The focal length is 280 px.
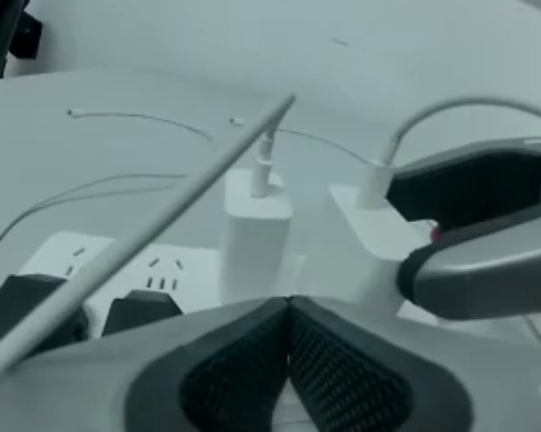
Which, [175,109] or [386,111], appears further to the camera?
[386,111]

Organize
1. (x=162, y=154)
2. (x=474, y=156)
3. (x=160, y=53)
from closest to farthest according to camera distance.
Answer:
(x=474, y=156) < (x=162, y=154) < (x=160, y=53)

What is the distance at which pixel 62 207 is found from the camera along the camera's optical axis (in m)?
0.23

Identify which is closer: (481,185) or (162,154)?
(481,185)

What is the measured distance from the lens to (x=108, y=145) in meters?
0.34

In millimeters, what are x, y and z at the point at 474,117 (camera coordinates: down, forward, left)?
(-338, 843, -745)

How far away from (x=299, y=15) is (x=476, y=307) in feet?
3.60

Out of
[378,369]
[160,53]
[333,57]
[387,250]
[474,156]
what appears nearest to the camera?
[378,369]

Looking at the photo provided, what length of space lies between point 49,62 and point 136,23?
2.568 feet

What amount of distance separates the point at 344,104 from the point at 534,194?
952mm

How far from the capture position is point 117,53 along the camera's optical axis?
1169 millimetres

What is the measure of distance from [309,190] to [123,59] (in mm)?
1341

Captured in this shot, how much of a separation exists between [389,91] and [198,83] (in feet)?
2.21

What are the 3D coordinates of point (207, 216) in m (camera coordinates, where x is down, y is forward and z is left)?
(0.002, 0.274, 0.061)

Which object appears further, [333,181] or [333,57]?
[333,57]

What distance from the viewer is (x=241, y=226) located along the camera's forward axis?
0.12m

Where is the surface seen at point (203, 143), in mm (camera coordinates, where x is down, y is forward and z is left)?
(-108, 416, 103)

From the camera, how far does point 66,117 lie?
1.293ft

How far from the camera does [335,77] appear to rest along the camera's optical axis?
3.082 feet

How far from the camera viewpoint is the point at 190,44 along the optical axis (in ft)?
3.41

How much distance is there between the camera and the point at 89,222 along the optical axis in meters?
0.22

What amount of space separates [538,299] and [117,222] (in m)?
0.27

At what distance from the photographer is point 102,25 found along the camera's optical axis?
1.12 m
